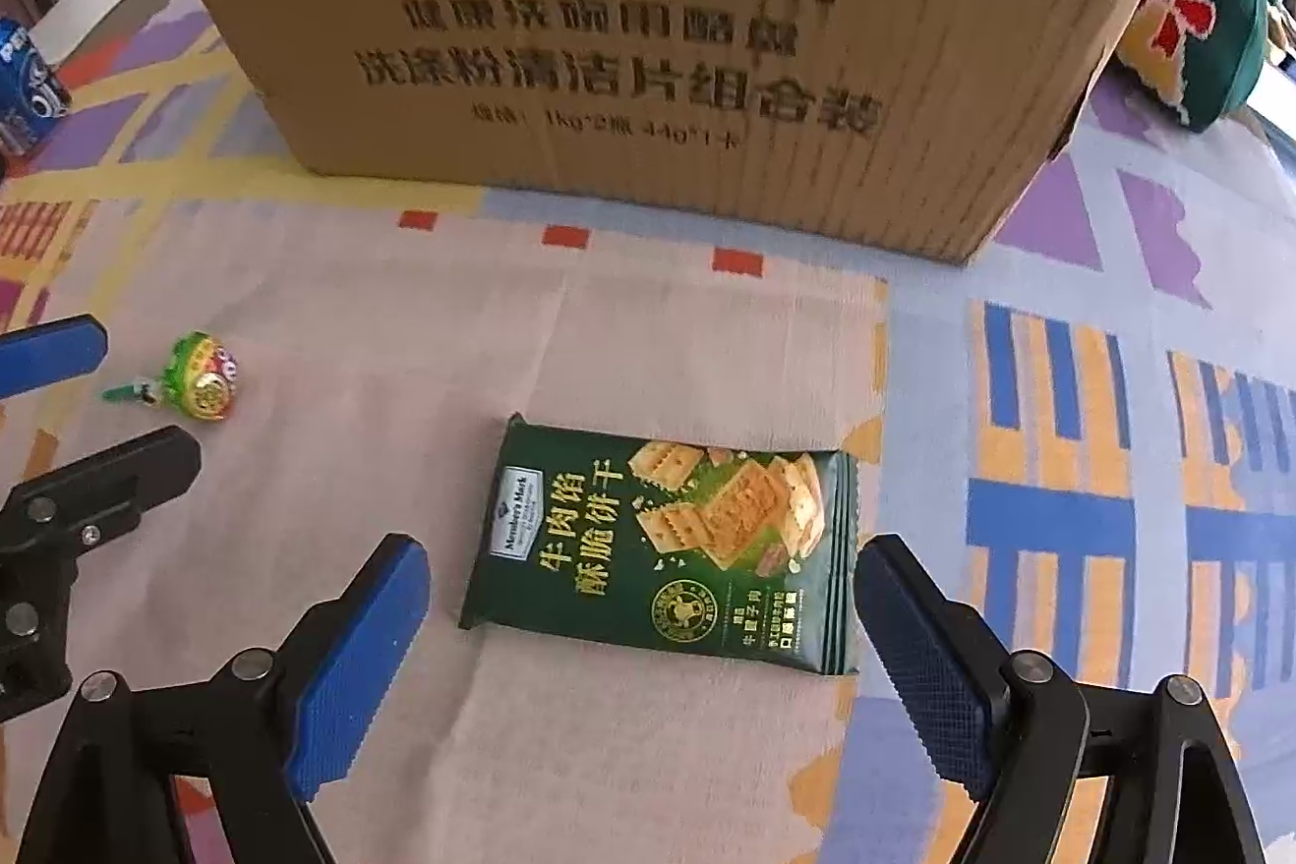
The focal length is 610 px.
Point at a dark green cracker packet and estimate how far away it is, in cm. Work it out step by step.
Pixel: (619, 541)
Edge pixels: (656, 649), (683, 443)
Apparent size = √((683 - 656)² + (649 - 443)²) = 208 px
Actual size ≈ 4.6 cm
Depth = focal length × actual size / apparent size = 610 × 4.6 / 208 = 13.5 cm
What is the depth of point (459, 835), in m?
0.106
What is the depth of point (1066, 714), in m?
0.054
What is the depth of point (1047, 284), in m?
0.163
